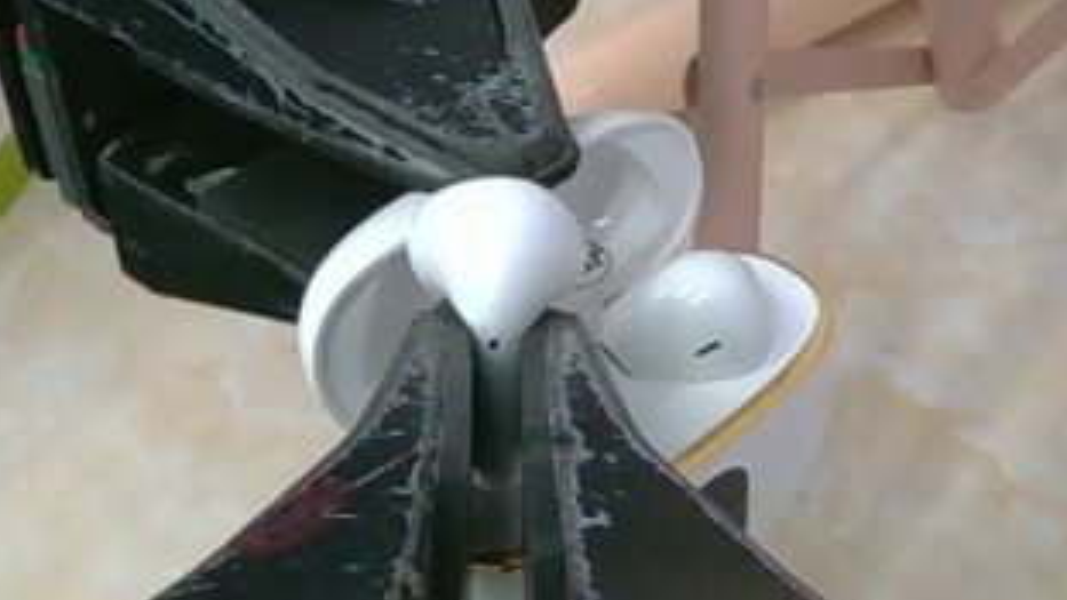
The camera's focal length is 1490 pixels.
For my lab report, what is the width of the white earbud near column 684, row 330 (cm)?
I'd put it at 1.7 centimeters.
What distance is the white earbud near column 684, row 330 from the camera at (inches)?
I'd estimate 6.2 inches.
